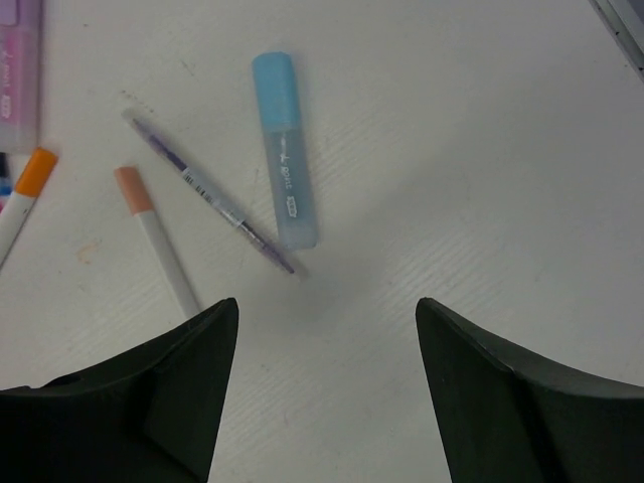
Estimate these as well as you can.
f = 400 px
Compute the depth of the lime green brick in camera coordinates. I don't see a lime green brick.
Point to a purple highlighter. (20, 70)
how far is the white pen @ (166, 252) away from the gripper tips 5.9 inches
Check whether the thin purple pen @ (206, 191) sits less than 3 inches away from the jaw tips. nope
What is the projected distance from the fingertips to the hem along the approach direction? The camera can't see the hem from here.
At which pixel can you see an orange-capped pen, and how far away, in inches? (25, 191), 9.7 inches
